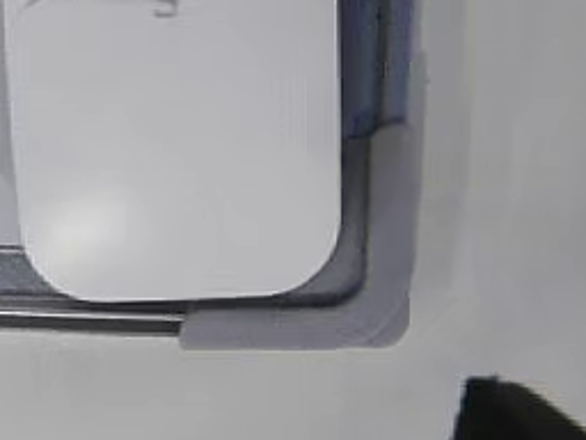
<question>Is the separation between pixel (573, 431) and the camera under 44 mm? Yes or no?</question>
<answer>no</answer>
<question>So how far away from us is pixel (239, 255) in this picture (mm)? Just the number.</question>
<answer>234</answer>
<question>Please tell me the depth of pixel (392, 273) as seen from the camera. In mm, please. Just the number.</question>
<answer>250</answer>
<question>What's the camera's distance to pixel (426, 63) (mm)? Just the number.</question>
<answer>259</answer>
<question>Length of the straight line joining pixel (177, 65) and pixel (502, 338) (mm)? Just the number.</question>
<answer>100</answer>
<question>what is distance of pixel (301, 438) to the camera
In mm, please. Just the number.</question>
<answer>268</answer>
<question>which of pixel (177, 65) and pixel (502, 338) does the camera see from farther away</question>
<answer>pixel (502, 338)</answer>
